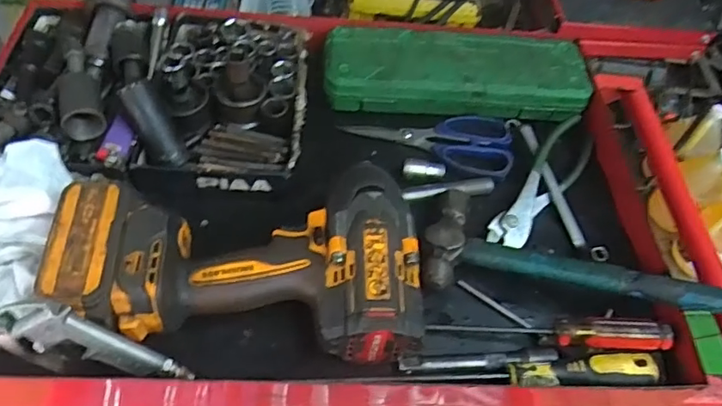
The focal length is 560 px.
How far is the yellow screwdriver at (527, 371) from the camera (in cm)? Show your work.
Opposite edges: (419, 364), (659, 364)
True size across the view ≈ 18.0 cm
Size in pixels = 659 - 419 = 240 px
Depth = focal length · true size / size in pixels = 560 · 18.0 / 240 = 42.0 cm
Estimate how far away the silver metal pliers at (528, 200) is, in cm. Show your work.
Opposite edges: (576, 115), (576, 248)
True size across the view ≈ 12.9 cm
Size in pixels = 248 - 115 = 133 px
Depth = focal length · true size / size in pixels = 560 · 12.9 / 133 = 54.3 cm
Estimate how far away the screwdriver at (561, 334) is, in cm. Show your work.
Opposite edges: (428, 325), (674, 342)
True size across the view ≈ 19.7 cm
Size in pixels = √((674 - 428)² + (342 - 325)²) = 247 px
Depth = focal length · true size / size in pixels = 560 · 19.7 / 247 = 44.7 cm
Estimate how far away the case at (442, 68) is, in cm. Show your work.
Opposite edges: (324, 67), (589, 79)
True size across the view ≈ 28.8 cm
Size in pixels = √((589 - 324)² + (79 - 67)²) = 265 px
Depth = focal length · true size / size in pixels = 560 · 28.8 / 265 = 60.9 cm
